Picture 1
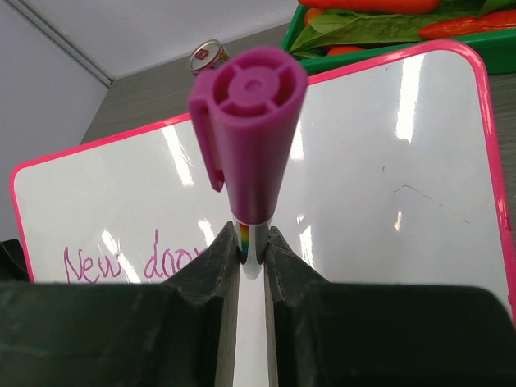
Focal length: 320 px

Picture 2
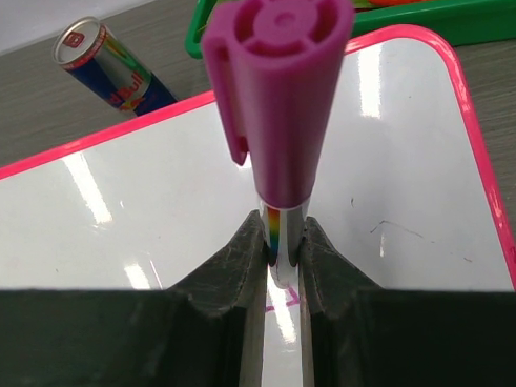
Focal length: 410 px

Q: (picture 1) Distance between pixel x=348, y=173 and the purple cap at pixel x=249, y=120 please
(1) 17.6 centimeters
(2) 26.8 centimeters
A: 1
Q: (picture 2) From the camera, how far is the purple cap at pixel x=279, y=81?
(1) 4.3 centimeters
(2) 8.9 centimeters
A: 1
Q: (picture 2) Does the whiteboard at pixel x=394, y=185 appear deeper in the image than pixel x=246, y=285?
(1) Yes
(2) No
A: 1
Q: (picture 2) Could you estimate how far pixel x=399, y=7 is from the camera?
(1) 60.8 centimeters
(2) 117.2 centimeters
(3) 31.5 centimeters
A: 3
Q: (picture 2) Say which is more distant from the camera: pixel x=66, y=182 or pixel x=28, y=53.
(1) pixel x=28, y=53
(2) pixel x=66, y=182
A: 1
